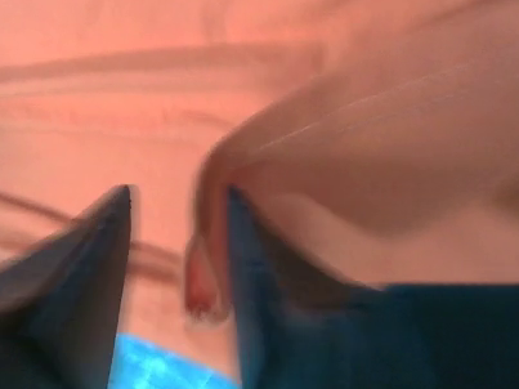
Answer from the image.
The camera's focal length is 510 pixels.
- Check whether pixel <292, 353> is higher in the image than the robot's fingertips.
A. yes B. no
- B
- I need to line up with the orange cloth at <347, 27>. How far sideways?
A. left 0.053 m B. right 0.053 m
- B
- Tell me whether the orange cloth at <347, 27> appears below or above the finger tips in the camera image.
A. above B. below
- A
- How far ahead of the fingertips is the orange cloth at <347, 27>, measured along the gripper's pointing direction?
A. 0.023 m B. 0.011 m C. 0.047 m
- C
